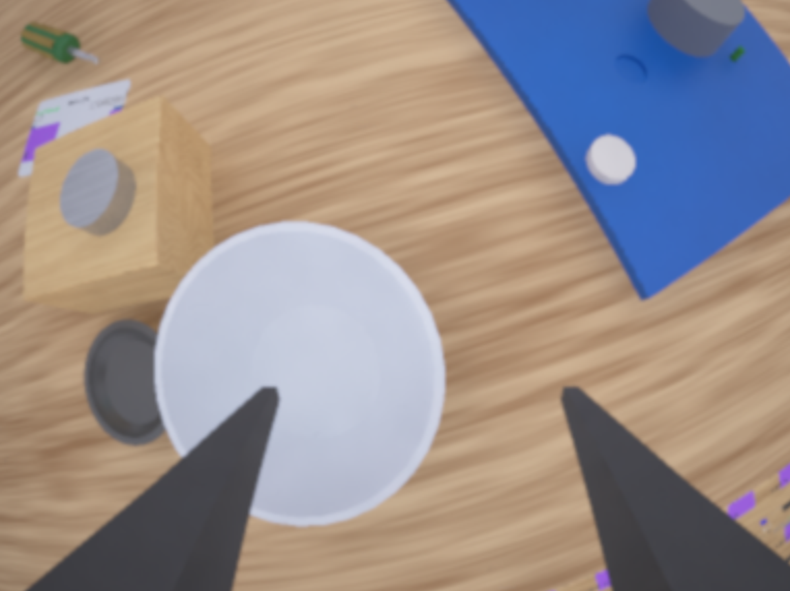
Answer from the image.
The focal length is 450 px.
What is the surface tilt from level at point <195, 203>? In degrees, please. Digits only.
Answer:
90
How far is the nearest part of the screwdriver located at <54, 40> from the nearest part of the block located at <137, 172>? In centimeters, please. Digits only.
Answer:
7.8
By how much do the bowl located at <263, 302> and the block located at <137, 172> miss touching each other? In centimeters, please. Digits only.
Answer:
0.8
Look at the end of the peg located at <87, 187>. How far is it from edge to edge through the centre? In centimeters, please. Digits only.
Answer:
3.0
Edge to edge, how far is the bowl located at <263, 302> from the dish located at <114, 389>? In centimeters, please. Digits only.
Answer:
2.0
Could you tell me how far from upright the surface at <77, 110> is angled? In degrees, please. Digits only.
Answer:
90
